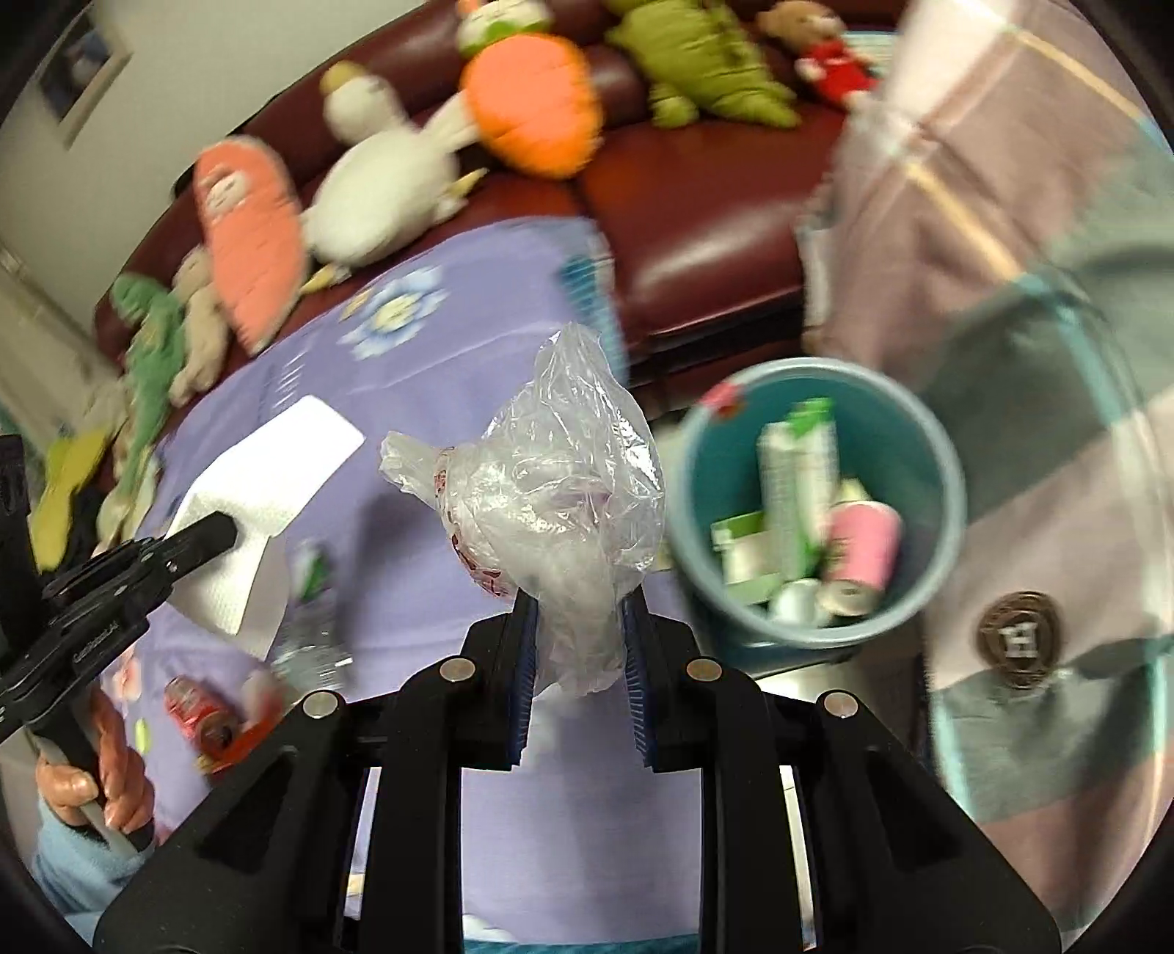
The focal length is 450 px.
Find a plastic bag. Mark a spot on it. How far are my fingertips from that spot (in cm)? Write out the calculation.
Where the fingertips would meet: pixel (583, 597), depth ≈ 12.9 cm
Plastic bag: pixel (552, 508), depth ≈ 11.7 cm
Forward = object depth − fingertip depth = 11.7 − 12.9 = -1.2 cm
Right of the fingertips ≈ -0.8 cm
Down from the fingertips ≈ -2.7 cm
Distance = √(forward² + right² + down²) = √((-1.2)² + (-0.8)² + (-2.7)²) = 3.1 cm
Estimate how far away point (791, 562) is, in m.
0.38
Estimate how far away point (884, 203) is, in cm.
25.8
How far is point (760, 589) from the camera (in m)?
0.41
